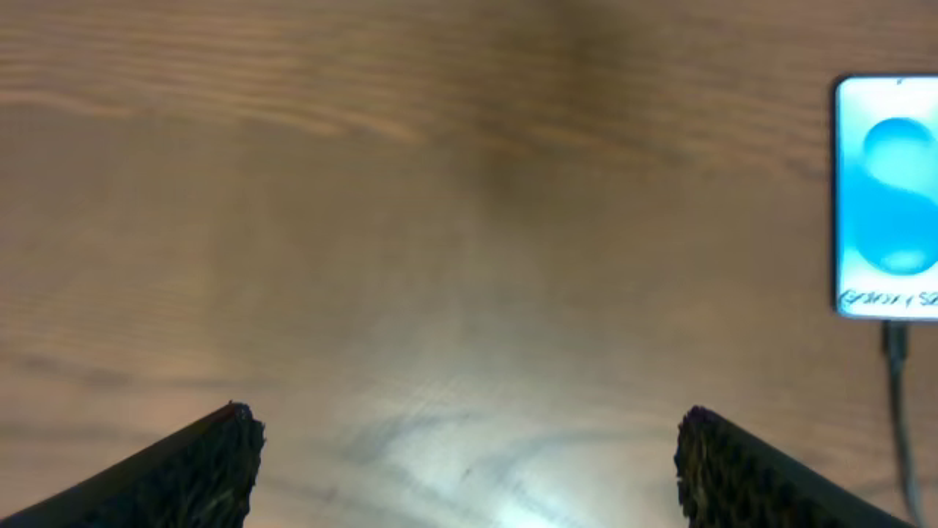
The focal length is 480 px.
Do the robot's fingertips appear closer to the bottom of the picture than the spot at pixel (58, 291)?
yes
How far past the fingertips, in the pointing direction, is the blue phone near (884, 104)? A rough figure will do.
around 0.25 m
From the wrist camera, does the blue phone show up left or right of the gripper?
right
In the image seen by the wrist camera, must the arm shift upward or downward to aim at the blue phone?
up
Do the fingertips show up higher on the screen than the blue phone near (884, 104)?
no
